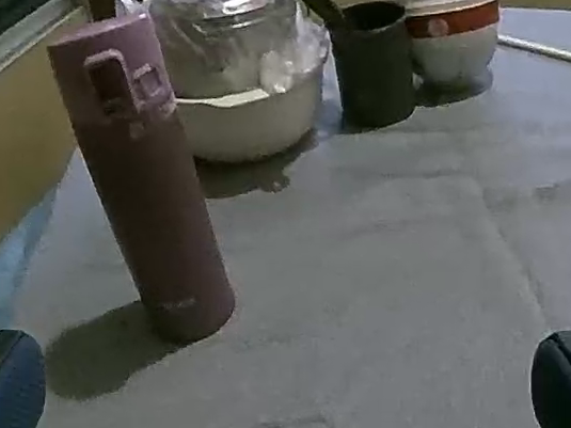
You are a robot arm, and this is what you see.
(1) I need to know whether the maroon flask seen at (x=110, y=68) is too wide for fingers that open to 40 mm. Is it? True or false?
Solution: True
(2) Look at the dark cup seen at (x=370, y=54): is the maroon flask seen at (x=110, y=68) to its left or its right in the photo?
Solution: Left
(3) Is the dark cup seen at (x=370, y=54) too wide to be grasped by fingers that can open only to 33 mm? True or false?
Solution: True
